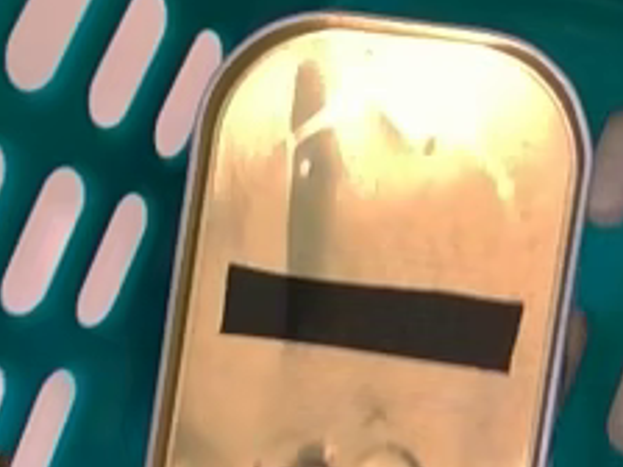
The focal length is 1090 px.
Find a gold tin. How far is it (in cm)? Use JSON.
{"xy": [385, 198], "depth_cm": 15.1}
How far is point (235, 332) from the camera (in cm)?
15.4
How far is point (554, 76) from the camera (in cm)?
14.9
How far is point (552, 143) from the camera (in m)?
0.15
